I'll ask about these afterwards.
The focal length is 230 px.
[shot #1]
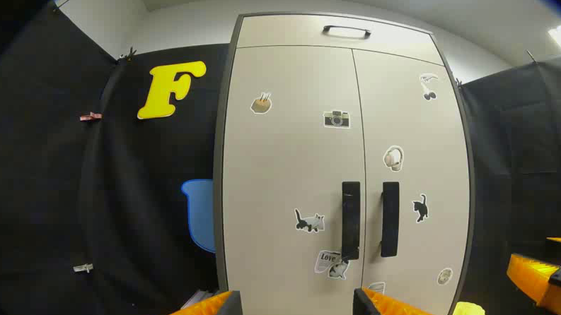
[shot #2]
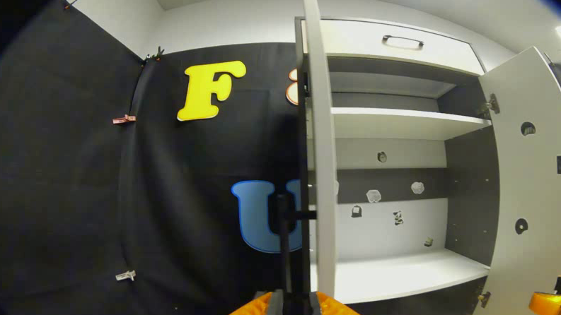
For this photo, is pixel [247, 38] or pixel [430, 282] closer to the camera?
Pixel [430, 282].
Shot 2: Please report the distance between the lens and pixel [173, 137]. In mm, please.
~812 millimeters.
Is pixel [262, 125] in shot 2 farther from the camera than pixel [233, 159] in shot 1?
Yes.
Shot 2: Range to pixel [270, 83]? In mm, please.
~867 millimeters.
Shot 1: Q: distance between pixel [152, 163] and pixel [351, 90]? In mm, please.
~754 millimeters.
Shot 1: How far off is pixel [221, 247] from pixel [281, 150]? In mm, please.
~225 millimeters.
